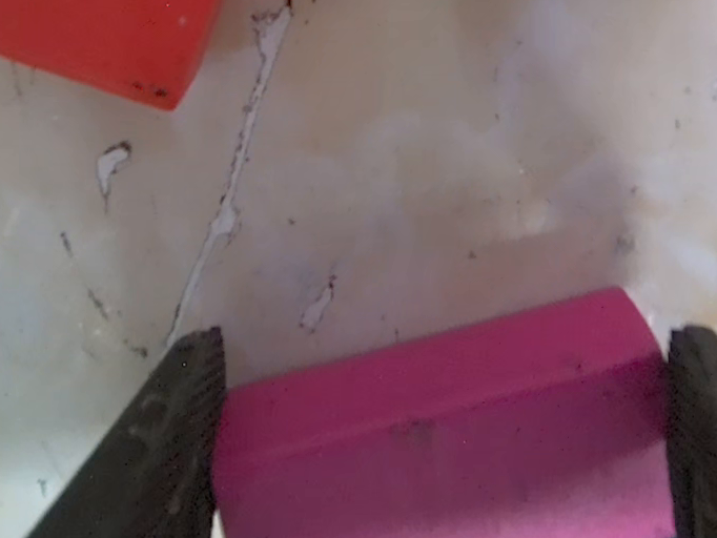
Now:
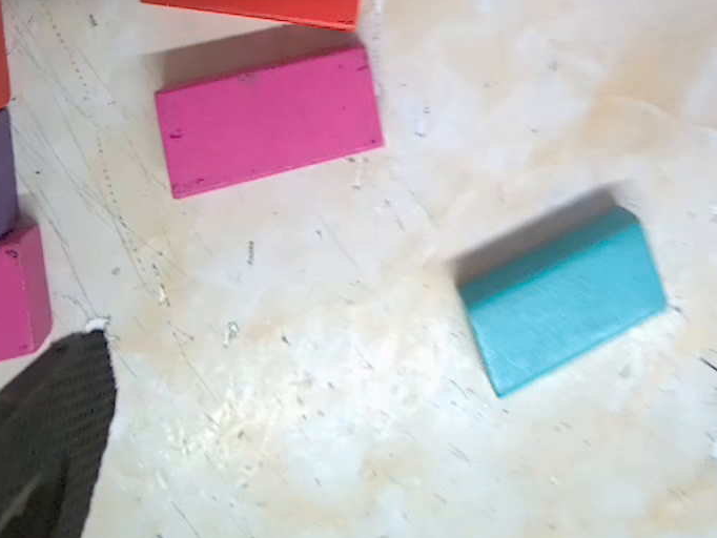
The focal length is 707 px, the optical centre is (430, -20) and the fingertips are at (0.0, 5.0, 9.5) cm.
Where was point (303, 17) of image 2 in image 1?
[57, 49]
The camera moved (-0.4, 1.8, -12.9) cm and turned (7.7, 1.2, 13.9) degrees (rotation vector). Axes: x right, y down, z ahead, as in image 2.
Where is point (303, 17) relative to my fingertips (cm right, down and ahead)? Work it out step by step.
Same point in image 1: (57, 49)
Lens distortion: small
With the camera's turn undone = (57, 49) rotated by (-7.7, -1.2, -13.9) degrees = (66, 242)
Disparity in x = 66 - 303 = -237 px
Pixels from centre = 66 - 430 = -364 px
Depth = (focal length * move right - pixels from centre * move ahead) / disparity = (707 * (-0.4) - (-364) * (-12.9)) / (-237) = (-282.8 - 4695.6) / (-237) = -4978.4 / (-237) = 21.0 cm
Right of the camera = (x - centre x) * depth / focal length = (303 - 430) * 21.0 / 707 = -3.8 cm
Down from the camera = (y - centre y) * depth / focal length = (17 - (-20)) * 21.0 / 707 = 1.1 cm
From the fingertips = (right, down, depth) - fingertips = (-3.8, 1.1, 21.0) - (0.0, 5.0, 9.5) = (-3.8, -3.9, 11.5) cm
Between the fingers? no
